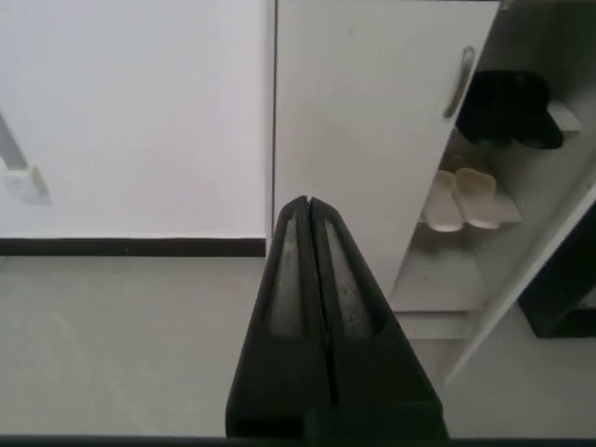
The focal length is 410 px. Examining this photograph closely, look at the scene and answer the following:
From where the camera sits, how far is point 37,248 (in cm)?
105.3

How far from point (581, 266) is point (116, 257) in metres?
1.089

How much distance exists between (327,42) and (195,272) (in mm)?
764

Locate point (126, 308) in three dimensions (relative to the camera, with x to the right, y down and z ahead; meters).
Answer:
(-0.427, 0.210, 0.987)

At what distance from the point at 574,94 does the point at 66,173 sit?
99.7 cm

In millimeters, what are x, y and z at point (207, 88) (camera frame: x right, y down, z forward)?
(-175, -261, 786)

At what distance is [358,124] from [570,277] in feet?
2.093

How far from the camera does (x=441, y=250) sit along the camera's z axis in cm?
100.4

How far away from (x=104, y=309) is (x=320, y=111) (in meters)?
0.775

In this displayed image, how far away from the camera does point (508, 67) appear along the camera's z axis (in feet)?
2.590

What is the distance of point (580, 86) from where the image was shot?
2.184ft

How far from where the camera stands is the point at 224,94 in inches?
31.43

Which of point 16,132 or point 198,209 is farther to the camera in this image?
point 198,209

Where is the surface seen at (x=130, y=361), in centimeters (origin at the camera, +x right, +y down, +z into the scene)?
(-37.9, 31.3, 90.0)

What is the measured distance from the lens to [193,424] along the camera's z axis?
0.828m

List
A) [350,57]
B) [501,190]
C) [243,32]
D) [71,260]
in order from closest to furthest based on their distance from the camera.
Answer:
[350,57] → [243,32] → [501,190] → [71,260]

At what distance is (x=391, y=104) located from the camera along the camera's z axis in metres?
0.521

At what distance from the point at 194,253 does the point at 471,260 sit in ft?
2.296

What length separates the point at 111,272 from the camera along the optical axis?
105.1cm

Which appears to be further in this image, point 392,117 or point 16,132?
point 16,132

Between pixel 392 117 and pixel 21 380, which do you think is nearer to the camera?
pixel 392 117

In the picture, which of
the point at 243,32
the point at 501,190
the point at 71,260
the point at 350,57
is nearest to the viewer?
the point at 350,57

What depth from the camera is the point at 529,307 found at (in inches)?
40.15
